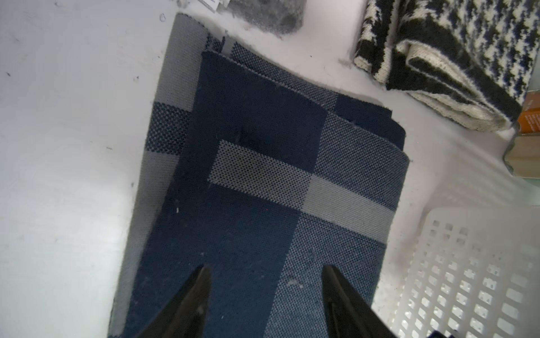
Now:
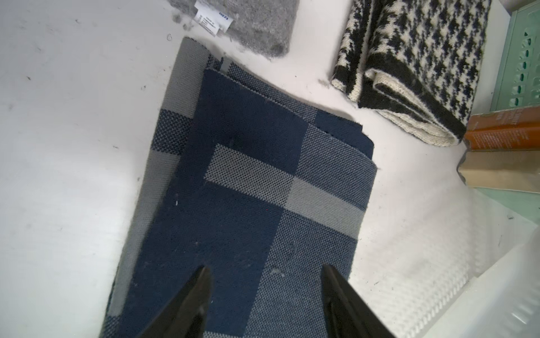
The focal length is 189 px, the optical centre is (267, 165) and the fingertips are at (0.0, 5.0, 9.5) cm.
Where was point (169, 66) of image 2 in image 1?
[161, 50]
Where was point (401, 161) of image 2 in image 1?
[437, 151]
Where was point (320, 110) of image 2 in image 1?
[341, 94]
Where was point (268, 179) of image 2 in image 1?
[281, 178]
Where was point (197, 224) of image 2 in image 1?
[201, 233]
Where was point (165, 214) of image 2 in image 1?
[165, 223]
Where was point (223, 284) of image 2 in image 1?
[234, 297]
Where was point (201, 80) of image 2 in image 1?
[199, 65]
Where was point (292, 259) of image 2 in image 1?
[311, 268]
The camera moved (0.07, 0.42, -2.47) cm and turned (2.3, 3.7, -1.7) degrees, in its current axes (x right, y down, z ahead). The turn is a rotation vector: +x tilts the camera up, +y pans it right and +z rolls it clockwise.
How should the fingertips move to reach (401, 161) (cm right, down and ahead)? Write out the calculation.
Same point in image 1: (437, 151)
Lens distortion: small
Corrected for the turn = (437, 151) rotated by (-2.3, -3.7, 1.7) degrees = (416, 164)
Disparity in x = 416 − 401 = 15 px
Pixels from centre = 416 − 267 = 149 px
Depth = (focal length × move right − pixels from centre × move ahead) / disparity = (189 × 0.07 − 149 × (-2.47)) / 15 = (13.23 − (-368.03)) / 15 = 381.26 / 15 = 25.4 cm
Right of the camera ≈ 18.1 cm
Down from the camera ≈ -0.4 cm
Offset = (right, down, depth) − fingertips = (18.1, -0.4, 25.4) − (0.0, 5.0, 9.5) = (18.1, -5.4, 15.9) cm
Between the fingers? no
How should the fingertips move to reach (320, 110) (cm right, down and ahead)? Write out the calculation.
Same point in image 1: (341, 94)
Lens distortion: small
Corrected for the turn = (341, 94) rotated by (-2.3, -3.7, 1.7) degrees = (328, 106)
Disparity in x = 328 − 320 = 8 px, too small to triangulate
Depth by eye ≈ 20.2 cm
Right of the camera ≈ 5.7 cm
Down from the camera ≈ -5.5 cm
Offset = (right, down, depth) − fingertips = (5.7, -5.5, 20.2) − (0.0, 5.0, 9.5) = (5.7, -10.5, 10.7) cm
Between the fingers? no
